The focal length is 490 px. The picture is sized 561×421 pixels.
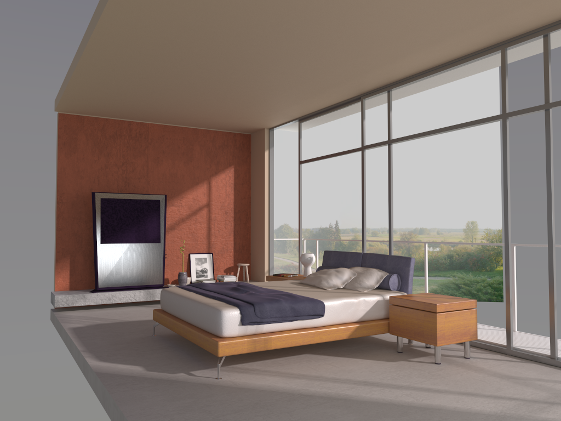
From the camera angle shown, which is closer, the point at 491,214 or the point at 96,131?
the point at 96,131

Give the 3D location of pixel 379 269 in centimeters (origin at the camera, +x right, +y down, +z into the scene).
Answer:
(119, 70, 581)

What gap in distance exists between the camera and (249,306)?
14.1 feet

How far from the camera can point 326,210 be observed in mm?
25792

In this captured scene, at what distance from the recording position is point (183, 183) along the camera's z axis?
8.89 m

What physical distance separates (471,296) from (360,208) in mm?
7105

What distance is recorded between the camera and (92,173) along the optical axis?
26.6 ft

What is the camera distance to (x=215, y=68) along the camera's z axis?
18.9ft

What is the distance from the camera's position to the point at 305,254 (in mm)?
6993

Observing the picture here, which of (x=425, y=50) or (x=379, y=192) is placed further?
(x=379, y=192)

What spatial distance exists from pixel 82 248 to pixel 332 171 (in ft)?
62.4

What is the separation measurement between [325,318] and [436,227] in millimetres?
21518

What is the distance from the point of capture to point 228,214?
367 inches

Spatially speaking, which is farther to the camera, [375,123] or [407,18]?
[375,123]

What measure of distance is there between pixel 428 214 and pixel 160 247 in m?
19.3

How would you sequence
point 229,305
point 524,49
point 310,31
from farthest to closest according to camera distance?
point 524,49
point 310,31
point 229,305

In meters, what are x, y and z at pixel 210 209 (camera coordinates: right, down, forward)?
(-1.32, -0.02, 9.13)

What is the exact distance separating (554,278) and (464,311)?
86cm

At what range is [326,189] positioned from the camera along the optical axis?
84.7ft

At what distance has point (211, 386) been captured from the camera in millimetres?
3870

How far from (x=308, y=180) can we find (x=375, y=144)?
63.7 ft

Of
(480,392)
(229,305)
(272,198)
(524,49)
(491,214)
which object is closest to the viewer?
(480,392)

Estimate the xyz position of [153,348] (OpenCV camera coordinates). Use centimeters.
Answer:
(-134, 145, 509)
